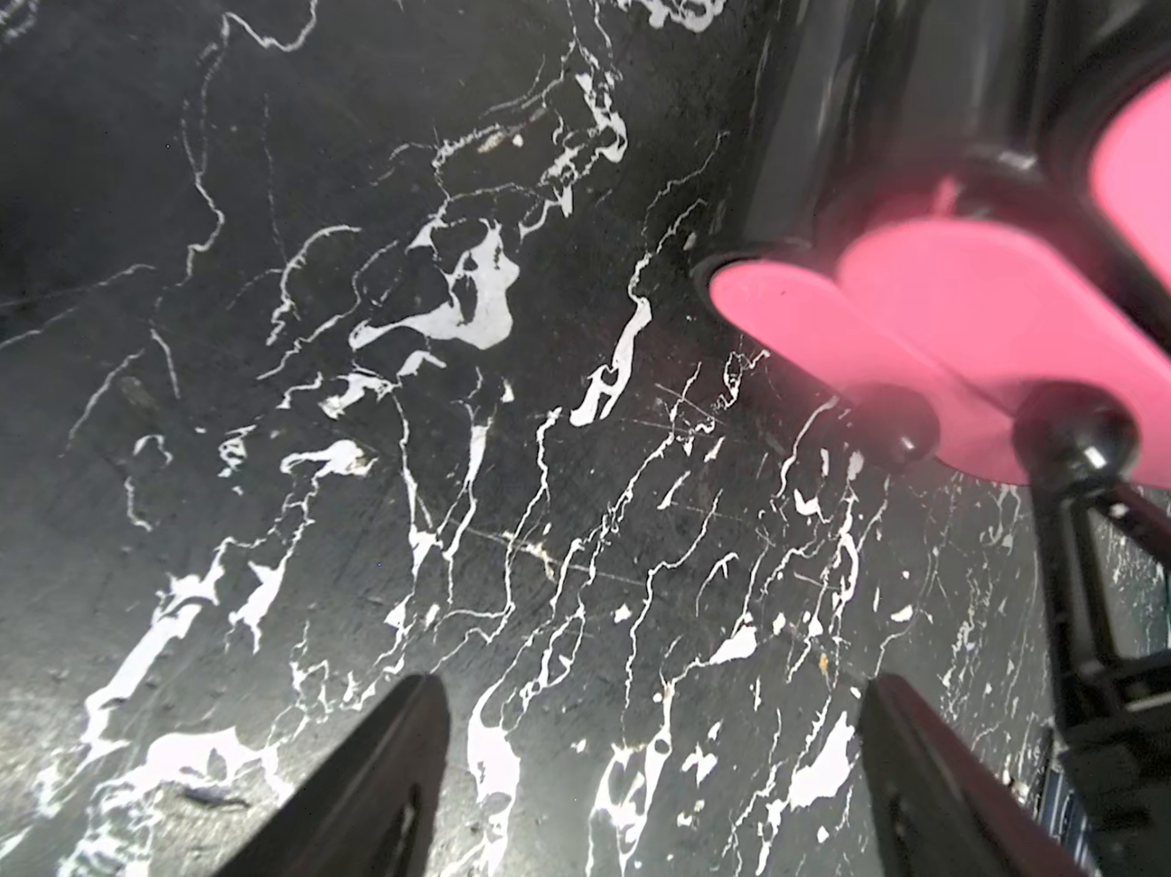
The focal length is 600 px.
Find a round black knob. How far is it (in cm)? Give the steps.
Location: (1075, 430)
Opposite edges: (1075, 384), (1075, 490)
Span in the image = 490 − 384 = 106 px
Real span ≈ 3.1 cm
Depth = focal length × real span ÷ span in the image = 600 × 3.1 ÷ 106 = 17.5 cm
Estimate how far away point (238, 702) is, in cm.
16.0
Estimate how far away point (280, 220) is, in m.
0.170
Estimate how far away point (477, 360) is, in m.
0.195
